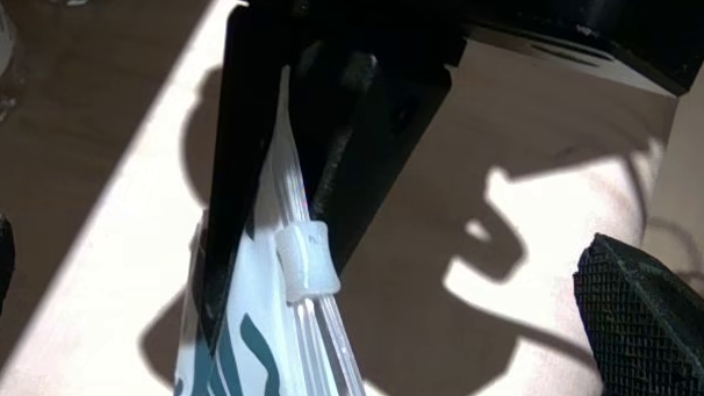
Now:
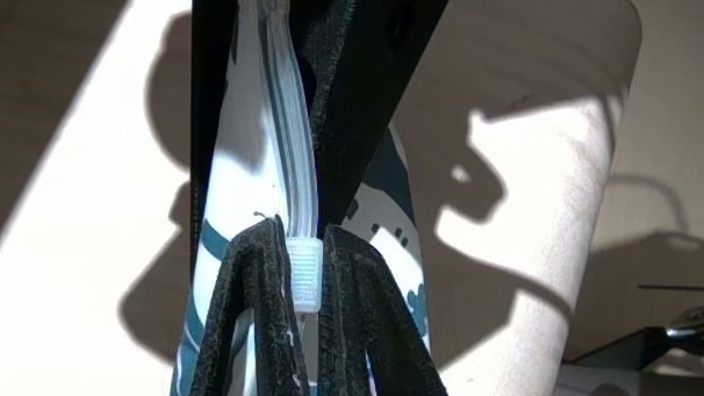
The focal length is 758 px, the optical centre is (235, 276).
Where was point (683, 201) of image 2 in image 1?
[700, 247]
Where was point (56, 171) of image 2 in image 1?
[116, 205]
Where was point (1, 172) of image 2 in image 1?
[63, 204]
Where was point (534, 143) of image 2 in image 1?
[576, 193]
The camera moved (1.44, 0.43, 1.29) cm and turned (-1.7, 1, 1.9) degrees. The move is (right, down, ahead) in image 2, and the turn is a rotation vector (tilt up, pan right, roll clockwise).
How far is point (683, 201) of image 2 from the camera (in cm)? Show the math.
In image 1: (700, 247)
Lens distortion: small
With the camera's turn undone = (700, 247) rotated by (1.7, -1, -1.9) degrees = (681, 210)
Shift in y = 210 - 201 = 9 px, too small to triangulate
Depth ≈ 105.3 cm
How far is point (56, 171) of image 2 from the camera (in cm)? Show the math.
In image 1: (116, 205)
Lens distortion: small
With the camera's turn undone = (116, 205) rotated by (1.7, -1, -1.9) degrees = (99, 186)
Shift in x = 99 - 56 = 43 px
Pixels from centre = 99 - 235 = -136 px
Depth = (focal length · move right - pixels from centre · move ahead) / shift = (758 · 1.44 - (-136) · 1.29) / 43 = (1091.52 - (-175.44)) / 43 = 1266.96 / 43 = 29.5 cm
